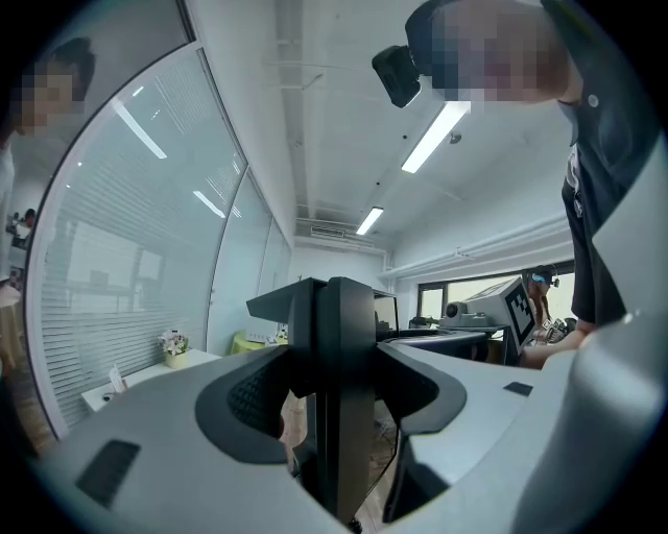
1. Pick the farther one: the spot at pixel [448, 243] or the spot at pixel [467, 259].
The spot at pixel [448, 243].
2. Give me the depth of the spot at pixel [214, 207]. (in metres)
0.95 metres.
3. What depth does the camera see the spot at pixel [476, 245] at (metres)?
1.65 metres.
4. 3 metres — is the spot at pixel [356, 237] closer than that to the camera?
No.
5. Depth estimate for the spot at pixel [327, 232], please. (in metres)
3.98 metres.
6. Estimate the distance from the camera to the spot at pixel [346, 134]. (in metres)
1.78 metres.
